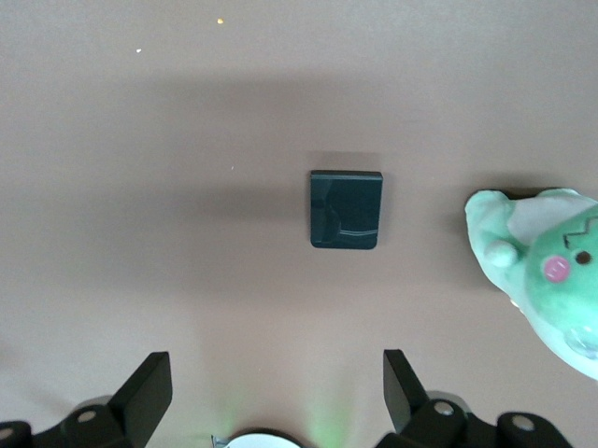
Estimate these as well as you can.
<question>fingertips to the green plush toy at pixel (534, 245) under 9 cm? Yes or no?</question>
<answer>No</answer>
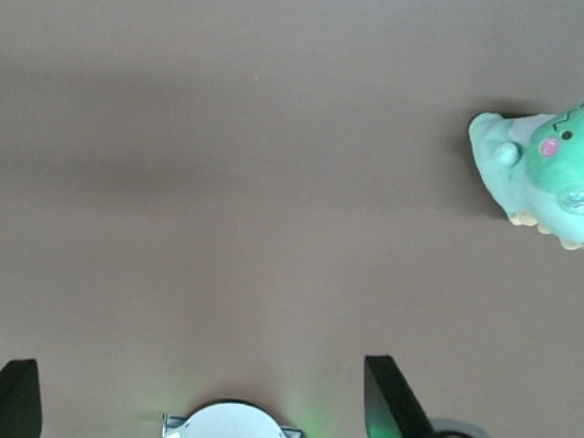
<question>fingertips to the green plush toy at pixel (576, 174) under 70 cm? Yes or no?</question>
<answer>Yes</answer>
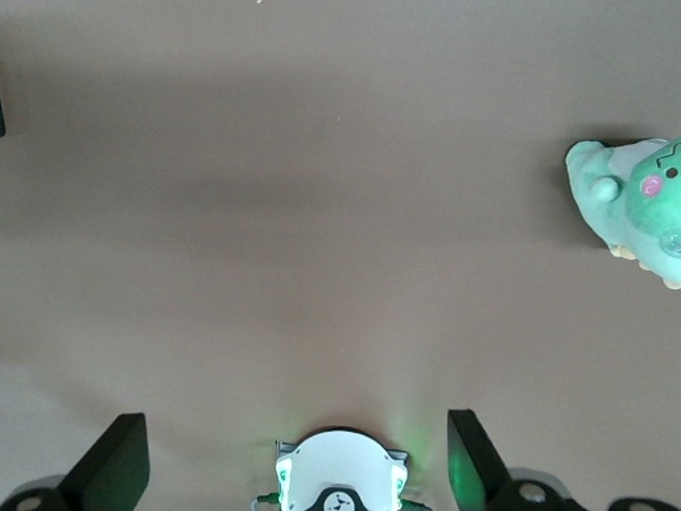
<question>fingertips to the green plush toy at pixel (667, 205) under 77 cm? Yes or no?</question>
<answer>Yes</answer>
